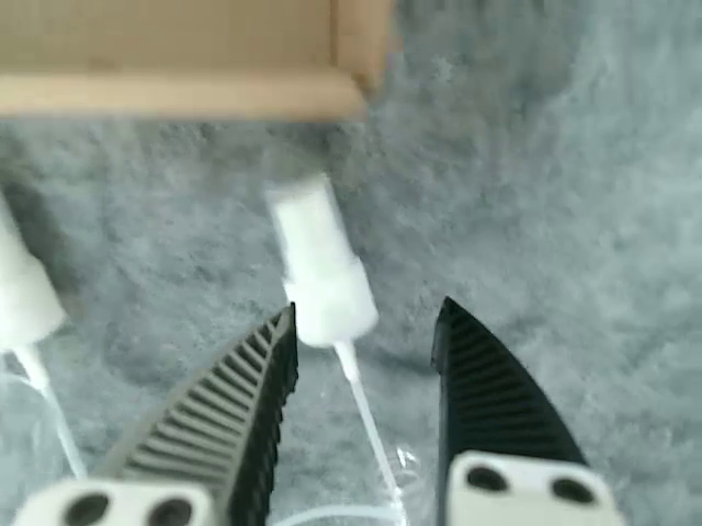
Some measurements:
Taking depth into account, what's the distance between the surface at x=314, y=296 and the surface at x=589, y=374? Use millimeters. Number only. 98
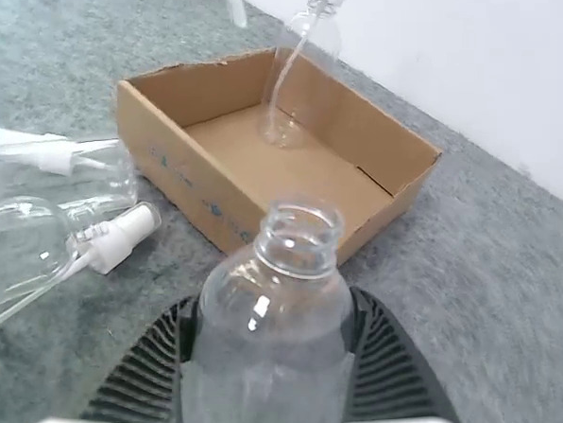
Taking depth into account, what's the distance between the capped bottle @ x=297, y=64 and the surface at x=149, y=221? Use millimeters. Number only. 158
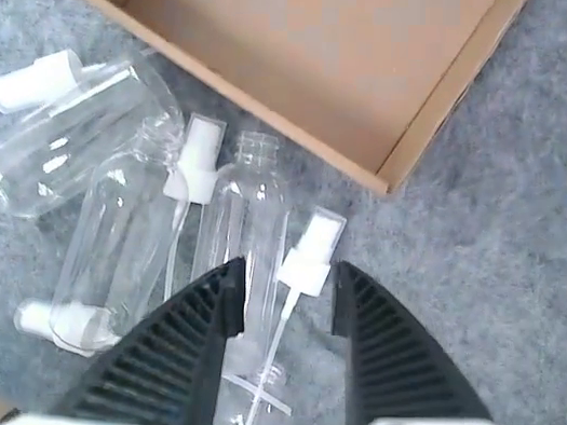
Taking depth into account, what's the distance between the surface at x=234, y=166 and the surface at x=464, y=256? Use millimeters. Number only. 132
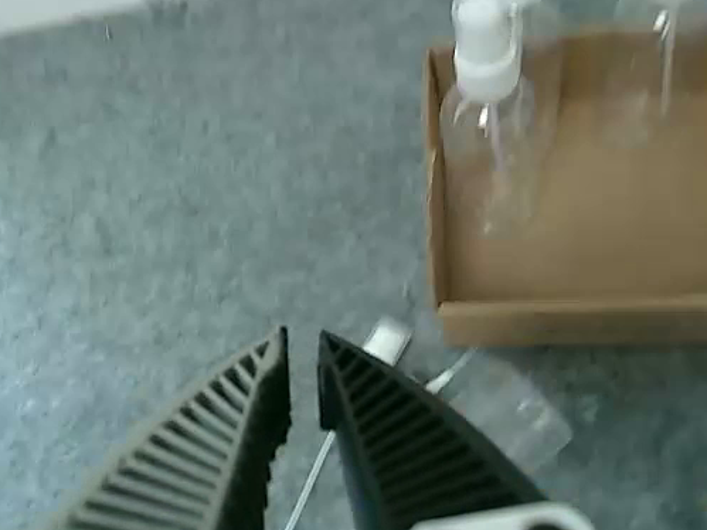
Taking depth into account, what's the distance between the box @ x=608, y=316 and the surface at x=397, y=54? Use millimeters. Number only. 229
